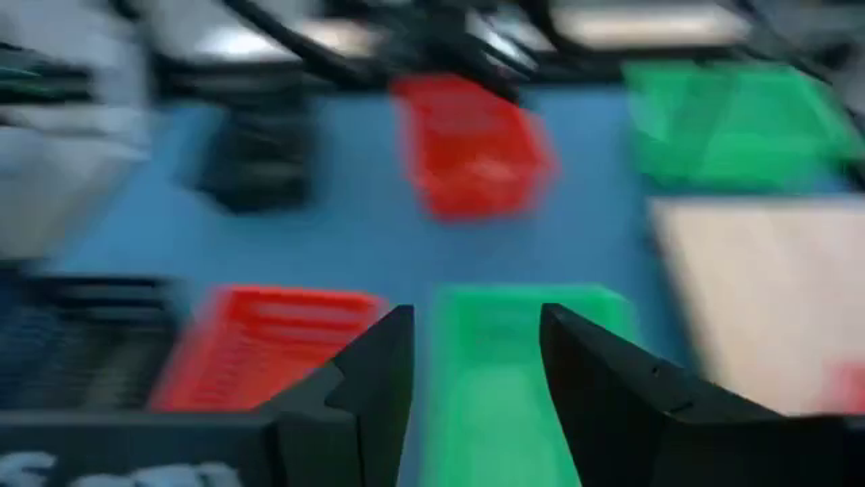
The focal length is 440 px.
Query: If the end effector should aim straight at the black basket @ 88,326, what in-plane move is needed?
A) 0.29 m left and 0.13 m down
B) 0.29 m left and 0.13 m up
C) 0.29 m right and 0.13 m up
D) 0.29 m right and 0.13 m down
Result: A)
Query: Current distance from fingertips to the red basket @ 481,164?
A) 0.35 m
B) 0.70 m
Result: A)
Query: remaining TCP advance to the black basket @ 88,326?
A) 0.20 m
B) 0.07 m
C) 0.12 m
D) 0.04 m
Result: A)
